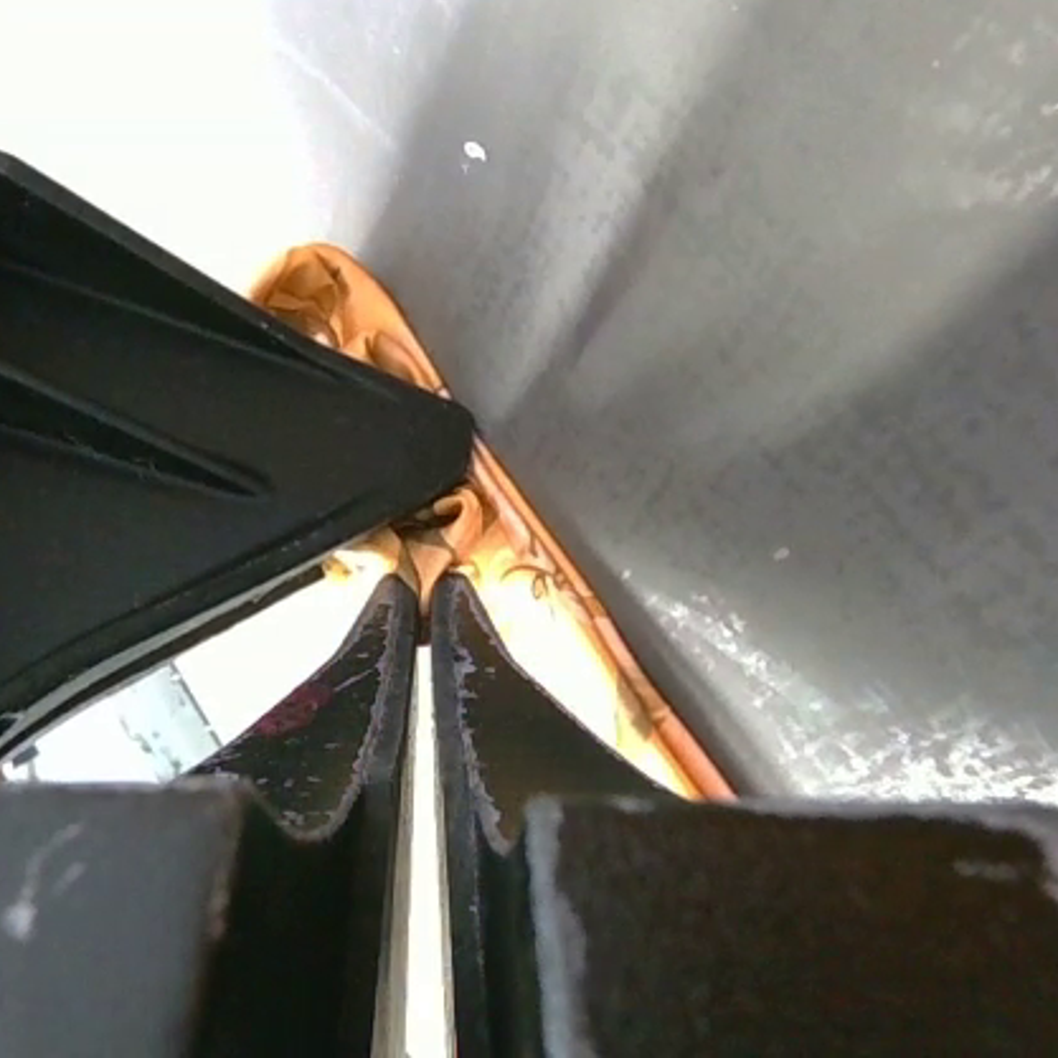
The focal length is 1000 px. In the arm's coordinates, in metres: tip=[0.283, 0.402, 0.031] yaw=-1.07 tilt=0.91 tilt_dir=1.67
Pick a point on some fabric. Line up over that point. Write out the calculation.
Fabric: pixel (480, 531)
Going straight down, the gripper lands at: (511, 548)
Error right in the image ≈ 0.001 m
Error up in the image ≈ 0.008 m
Image right, in the arm's axes = (cos(yaw), sin(yaw)) = (cos(-1.07), sin(-1.07)) = (0.480, -0.877)
Image up, in the arm's axes = (-sin(yaw), cos(yaw)) = (0.877, 0.480)
Move = error right × image right + error up × image up = 0.001 × (0.480, -0.877) + 0.008 × (0.877, 0.480) = (0.007, 0.003) m
New position = tip + move = (0.283, 0.402) + (0.007, 0.003) = (0.290, 0.405) m
Distance to move = √(0.007² + 0.003²) = 0.008 m
Lined up before moving (within 0.02 m)? 0.008 < 0.02, so yes
